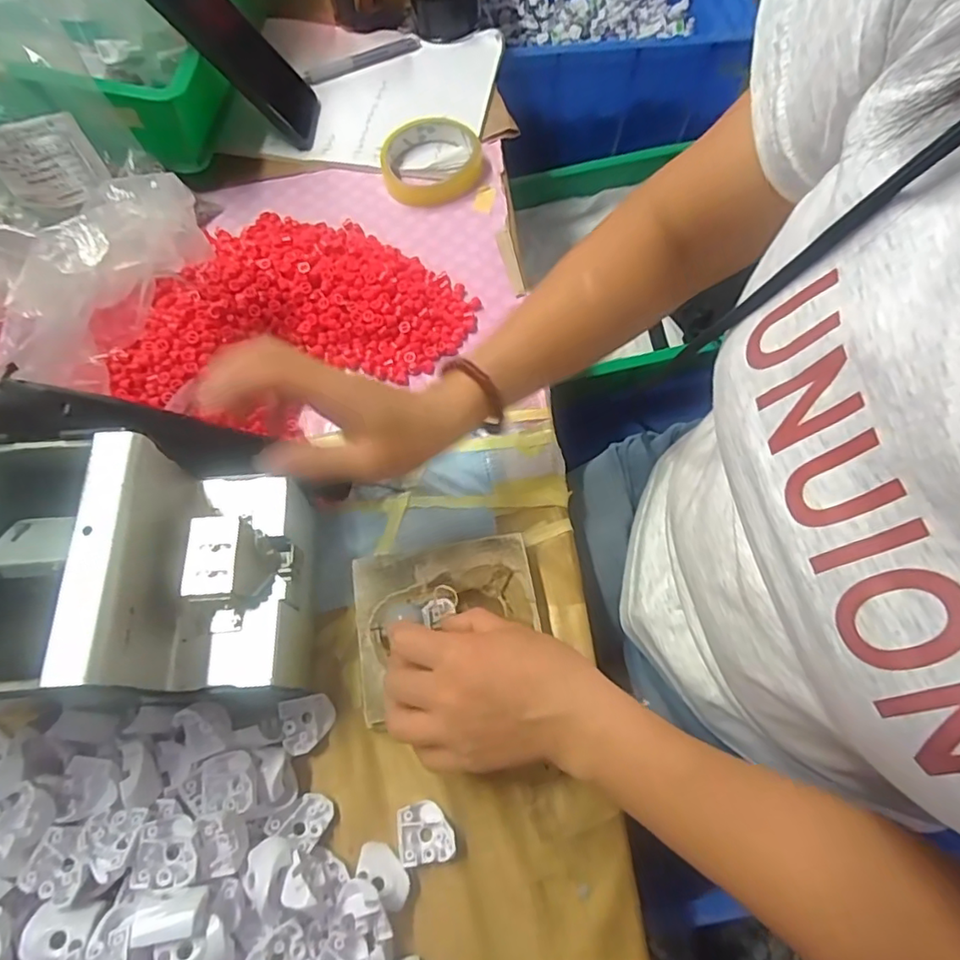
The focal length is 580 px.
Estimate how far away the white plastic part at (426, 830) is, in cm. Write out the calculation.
Edges: (426, 800), (426, 866)
True span ≈ 3.8 cm
Span in the image = 866 - 800 = 66 px
Depth = focal length · true span / span in the image = 580 · 3.8 / 66 = 33.4 cm
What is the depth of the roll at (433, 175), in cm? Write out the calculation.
Edges: (379, 162), (484, 162)
True span ≈ 9.8 cm
Span in the image = 484 - 379 = 105 px
Depth = focal length · true span / span in the image = 580 · 9.8 / 105 = 54.1 cm
